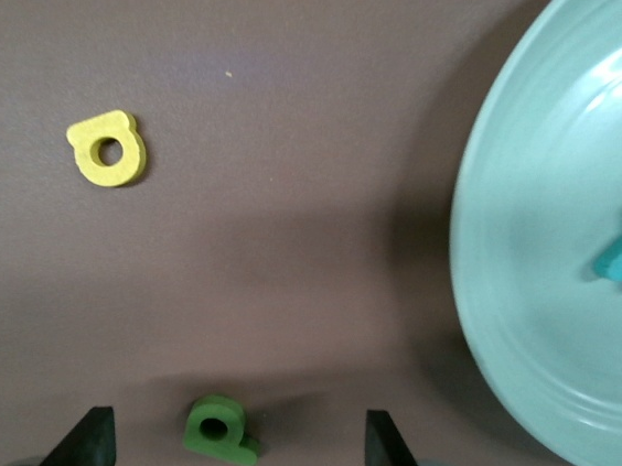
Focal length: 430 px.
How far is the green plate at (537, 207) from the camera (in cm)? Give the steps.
Physical size ≈ 13.6 cm
Edge pixels: (536, 21), (536, 436)
Size in pixels = 436 - 21 = 415 px
Distance from the camera = focal length · physical size / size in pixels = 430 · 13.6 / 415 = 14.1 cm
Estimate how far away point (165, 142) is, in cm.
16.1
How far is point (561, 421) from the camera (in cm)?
15.9
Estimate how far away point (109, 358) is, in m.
0.178
